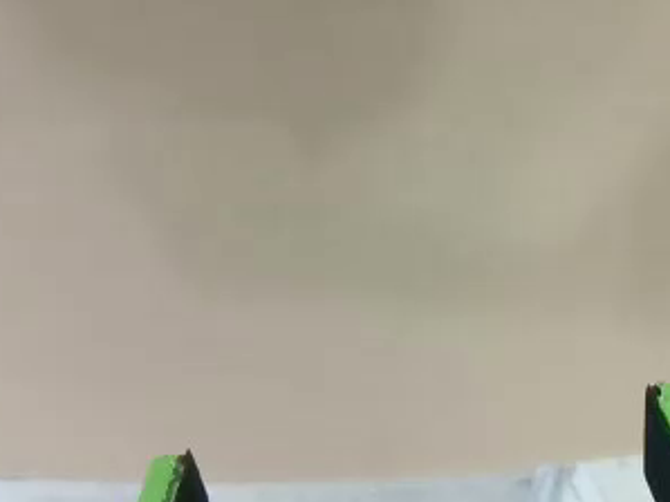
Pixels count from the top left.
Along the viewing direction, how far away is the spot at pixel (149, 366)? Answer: 55.5 cm
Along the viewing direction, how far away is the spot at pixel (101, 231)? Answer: 50.0 cm
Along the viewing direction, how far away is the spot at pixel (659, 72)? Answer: 48.0 cm
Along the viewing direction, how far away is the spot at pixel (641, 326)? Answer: 58.0 cm
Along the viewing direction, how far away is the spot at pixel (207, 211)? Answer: 49.9 cm
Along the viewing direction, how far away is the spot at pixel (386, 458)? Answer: 61.9 cm
